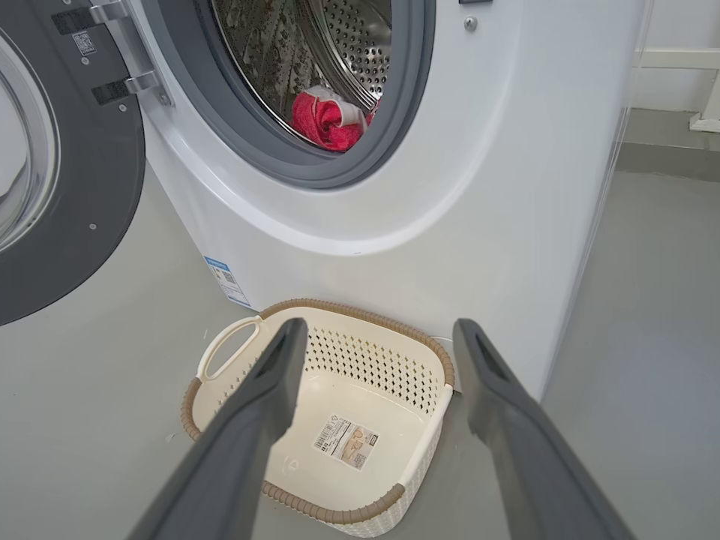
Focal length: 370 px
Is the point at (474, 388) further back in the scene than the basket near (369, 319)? No.
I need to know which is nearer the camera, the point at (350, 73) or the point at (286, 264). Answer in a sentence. Between the point at (350, 73) and the point at (286, 264), the one that comes first in depth is the point at (286, 264).
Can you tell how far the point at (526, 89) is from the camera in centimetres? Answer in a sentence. The distance between the lens and the point at (526, 89) is 24.0 cm.
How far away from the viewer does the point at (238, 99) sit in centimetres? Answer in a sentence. In this image, the depth of the point at (238, 99) is roughly 49.8 cm.
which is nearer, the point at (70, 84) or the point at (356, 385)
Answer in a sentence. Depth-wise, of the point at (70, 84) and the point at (356, 385), the nearer is the point at (70, 84).
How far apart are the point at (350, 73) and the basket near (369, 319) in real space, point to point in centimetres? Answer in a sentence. Between the point at (350, 73) and the basket near (369, 319), the distance is 45.6 cm.
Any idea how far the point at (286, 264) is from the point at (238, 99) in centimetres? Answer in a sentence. The estimated distance from the point at (238, 99) to the point at (286, 264) is 22.3 cm.
